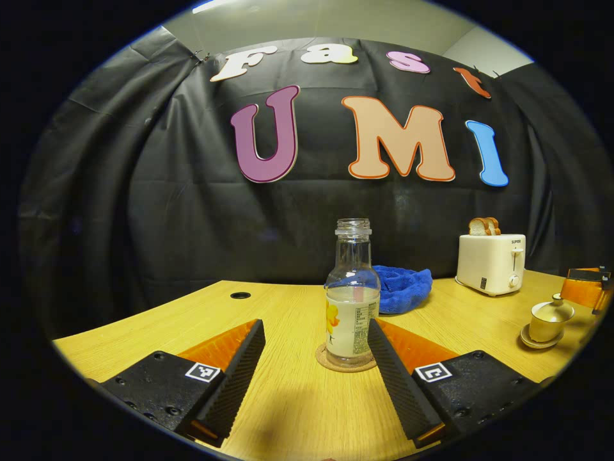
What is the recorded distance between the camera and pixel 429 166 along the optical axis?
1.567 feet

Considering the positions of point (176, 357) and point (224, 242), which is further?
point (224, 242)

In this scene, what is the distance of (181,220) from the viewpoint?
567 mm

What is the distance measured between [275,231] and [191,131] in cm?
52.4

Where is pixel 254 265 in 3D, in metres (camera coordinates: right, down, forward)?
(-0.152, 0.114, 0.572)

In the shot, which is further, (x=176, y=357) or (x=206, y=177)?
(x=206, y=177)

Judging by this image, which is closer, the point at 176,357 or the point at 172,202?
the point at 176,357

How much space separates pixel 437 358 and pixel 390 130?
601 millimetres

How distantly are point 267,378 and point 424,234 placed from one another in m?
0.530

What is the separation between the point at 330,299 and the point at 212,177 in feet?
1.804

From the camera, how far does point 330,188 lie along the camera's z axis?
52.1 cm

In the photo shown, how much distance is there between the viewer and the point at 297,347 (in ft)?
0.805

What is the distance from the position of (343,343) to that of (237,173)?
54.7cm

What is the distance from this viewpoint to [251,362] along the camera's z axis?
0.101m

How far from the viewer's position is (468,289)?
0.387 m

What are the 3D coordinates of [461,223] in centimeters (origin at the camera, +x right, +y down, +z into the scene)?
(45.7, -2.8, 48.3)

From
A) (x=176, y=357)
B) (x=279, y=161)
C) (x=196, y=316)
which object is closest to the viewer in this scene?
(x=176, y=357)

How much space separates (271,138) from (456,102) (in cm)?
70.6

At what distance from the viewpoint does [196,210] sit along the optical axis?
22.22 inches

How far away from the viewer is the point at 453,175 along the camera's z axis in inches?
18.54

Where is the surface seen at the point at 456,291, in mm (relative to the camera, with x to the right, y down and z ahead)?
(377, 173, 394)

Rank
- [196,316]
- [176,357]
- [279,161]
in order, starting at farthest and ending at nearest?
[279,161] → [196,316] → [176,357]

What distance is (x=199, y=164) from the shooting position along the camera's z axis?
1.850 ft
